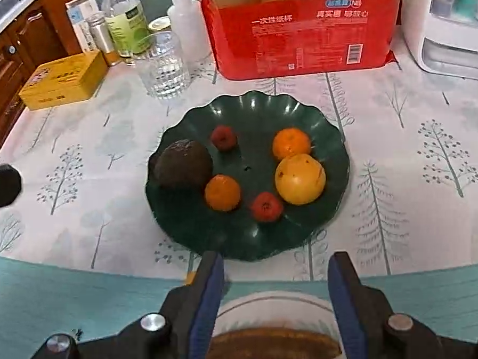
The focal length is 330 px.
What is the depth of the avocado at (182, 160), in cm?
37.0
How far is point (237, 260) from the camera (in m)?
0.333
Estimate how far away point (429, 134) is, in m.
0.415
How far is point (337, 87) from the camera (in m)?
0.483
